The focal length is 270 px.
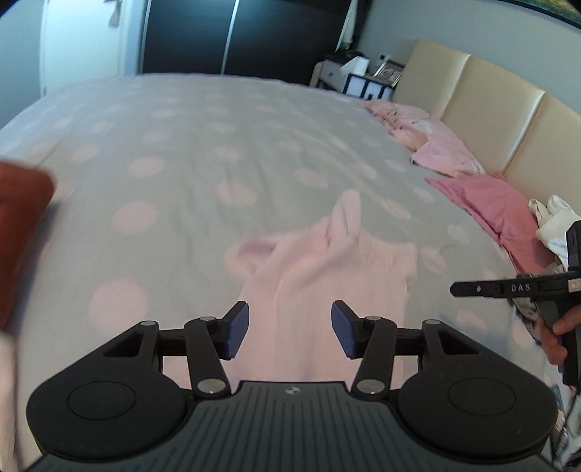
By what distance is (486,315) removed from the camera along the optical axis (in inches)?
14.95

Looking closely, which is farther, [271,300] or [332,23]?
[332,23]

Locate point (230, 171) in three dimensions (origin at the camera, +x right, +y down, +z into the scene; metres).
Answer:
(-0.119, -0.131, 0.491)

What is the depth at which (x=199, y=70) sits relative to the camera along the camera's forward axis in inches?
69.06

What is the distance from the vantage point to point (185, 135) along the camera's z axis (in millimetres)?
563

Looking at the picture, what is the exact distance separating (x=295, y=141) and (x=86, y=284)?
1.906 feet

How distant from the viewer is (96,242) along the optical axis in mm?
293

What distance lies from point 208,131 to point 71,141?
0.359m

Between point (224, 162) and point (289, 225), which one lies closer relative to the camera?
point (289, 225)

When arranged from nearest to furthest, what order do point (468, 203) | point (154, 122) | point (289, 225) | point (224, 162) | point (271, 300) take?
point (271, 300)
point (289, 225)
point (224, 162)
point (154, 122)
point (468, 203)

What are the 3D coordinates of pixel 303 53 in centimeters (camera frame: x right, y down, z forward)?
(8.1, -154.1, 184.3)

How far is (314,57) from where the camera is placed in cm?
188.4

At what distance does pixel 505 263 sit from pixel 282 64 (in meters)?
2.113

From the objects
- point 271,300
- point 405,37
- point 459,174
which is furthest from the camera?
point 405,37

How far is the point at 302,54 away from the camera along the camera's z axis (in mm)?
1848

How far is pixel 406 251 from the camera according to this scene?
1.372 ft

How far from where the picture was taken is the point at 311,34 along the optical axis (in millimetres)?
1739

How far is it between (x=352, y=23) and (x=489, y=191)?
6.483 ft

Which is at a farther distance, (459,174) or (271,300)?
(459,174)

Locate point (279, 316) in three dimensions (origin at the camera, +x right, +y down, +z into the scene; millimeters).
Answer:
(-15, 80, 282)

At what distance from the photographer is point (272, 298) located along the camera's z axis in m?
0.291

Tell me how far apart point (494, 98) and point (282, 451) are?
135.4 cm

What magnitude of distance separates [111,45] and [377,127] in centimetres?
204.2
